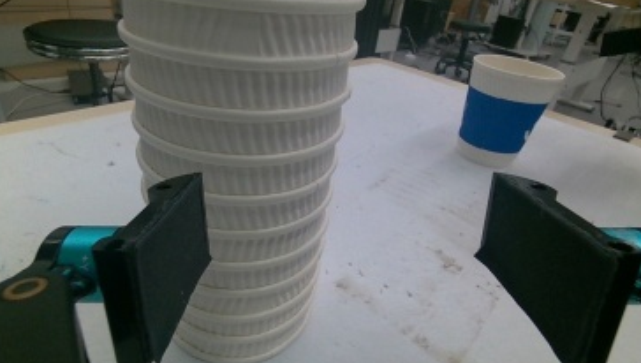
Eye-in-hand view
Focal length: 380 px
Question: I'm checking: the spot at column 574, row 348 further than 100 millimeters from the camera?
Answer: No.

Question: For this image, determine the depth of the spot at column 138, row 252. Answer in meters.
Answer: Close to 0.07 meters.

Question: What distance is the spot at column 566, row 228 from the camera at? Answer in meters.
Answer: Roughly 0.08 meters.

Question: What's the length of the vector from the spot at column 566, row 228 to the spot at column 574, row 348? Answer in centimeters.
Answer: roughly 2 centimeters

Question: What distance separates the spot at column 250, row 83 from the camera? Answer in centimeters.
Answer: 11 centimeters.

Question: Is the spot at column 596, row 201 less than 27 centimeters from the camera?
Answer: No.

